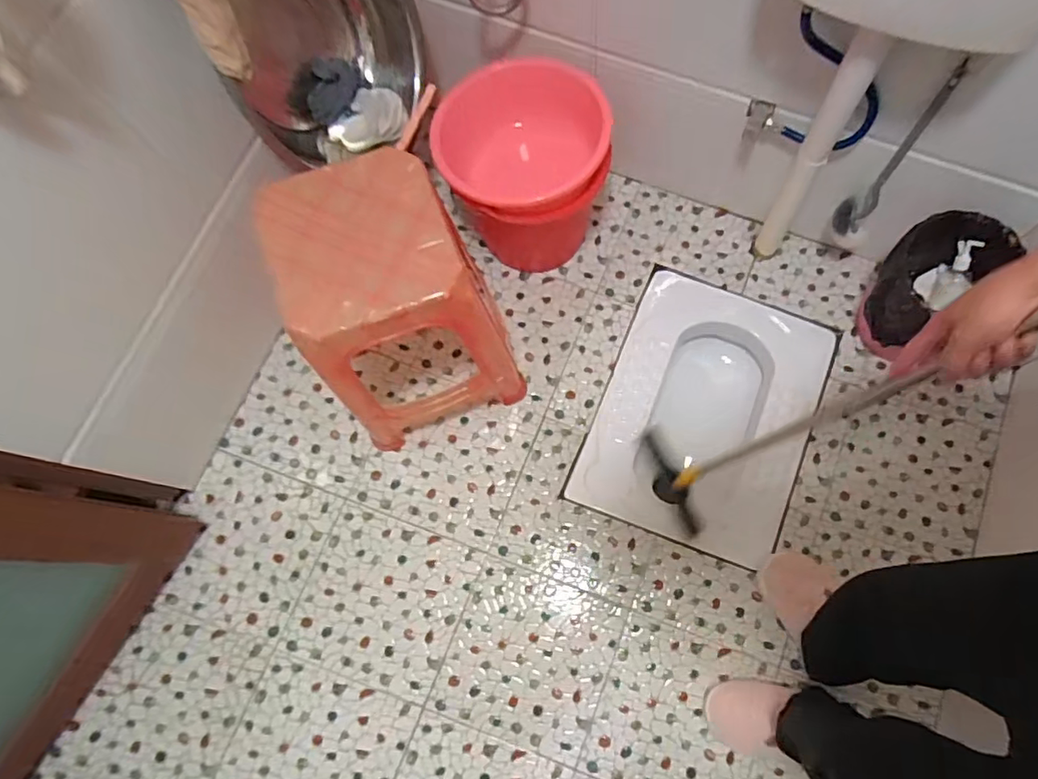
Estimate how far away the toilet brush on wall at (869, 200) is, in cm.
97.2
